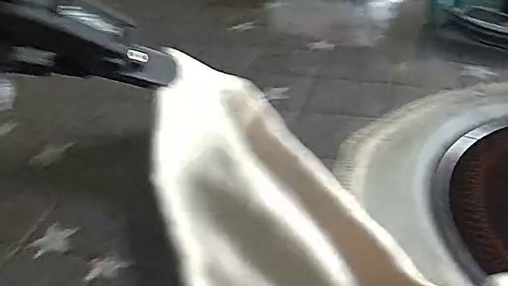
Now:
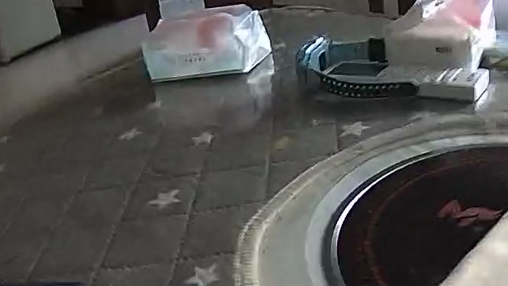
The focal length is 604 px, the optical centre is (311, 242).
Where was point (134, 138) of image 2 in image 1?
[247, 31]
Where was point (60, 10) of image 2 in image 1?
out of view
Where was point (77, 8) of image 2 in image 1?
out of view
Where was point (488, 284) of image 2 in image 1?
out of view
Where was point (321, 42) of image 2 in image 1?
out of view
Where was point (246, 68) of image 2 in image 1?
out of view
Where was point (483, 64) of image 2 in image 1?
out of view
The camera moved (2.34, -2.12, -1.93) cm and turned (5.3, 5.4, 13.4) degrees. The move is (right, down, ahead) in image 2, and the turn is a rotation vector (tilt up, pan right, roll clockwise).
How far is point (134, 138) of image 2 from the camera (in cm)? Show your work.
Match in image 1: (247, 31)
Lens distortion: too large to triangulate
Estimated depth ≈ 53.4 cm
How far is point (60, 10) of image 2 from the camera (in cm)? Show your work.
Match in image 1: out of view, so can't triangulate
Estimated depth ≈ 409.0 cm
